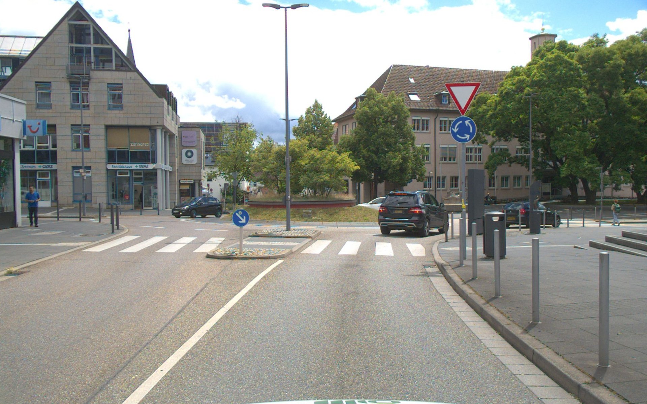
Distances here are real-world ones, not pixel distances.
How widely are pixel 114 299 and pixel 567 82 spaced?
58908mm

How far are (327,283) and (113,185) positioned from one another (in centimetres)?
4368

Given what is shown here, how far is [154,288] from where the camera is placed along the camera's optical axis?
912 centimetres

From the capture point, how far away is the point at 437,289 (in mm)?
9320

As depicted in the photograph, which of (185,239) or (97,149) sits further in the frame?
(97,149)

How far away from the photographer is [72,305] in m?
7.87

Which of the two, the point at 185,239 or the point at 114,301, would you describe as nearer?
the point at 114,301

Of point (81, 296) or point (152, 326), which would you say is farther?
point (81, 296)

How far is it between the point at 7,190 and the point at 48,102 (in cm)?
3034

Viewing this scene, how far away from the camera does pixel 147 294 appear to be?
8794 millimetres

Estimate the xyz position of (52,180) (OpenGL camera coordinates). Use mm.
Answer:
(-23724, 1516, -46763)

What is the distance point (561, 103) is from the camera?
49.5 m

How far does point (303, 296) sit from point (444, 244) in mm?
10158

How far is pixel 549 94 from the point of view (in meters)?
49.8

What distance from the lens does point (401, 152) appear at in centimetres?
5536

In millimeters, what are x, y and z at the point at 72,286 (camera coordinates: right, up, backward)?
(-4487, -1465, -9527)

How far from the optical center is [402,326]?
21.8 ft

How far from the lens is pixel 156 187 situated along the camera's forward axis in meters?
56.3

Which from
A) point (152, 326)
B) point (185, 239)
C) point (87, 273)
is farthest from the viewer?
point (185, 239)

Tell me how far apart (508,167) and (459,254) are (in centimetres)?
6187

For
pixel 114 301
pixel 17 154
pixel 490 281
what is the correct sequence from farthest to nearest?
pixel 17 154, pixel 490 281, pixel 114 301

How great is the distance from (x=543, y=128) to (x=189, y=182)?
39.3 meters

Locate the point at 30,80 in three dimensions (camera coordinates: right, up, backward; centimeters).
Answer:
(-2471, 937, -4507)
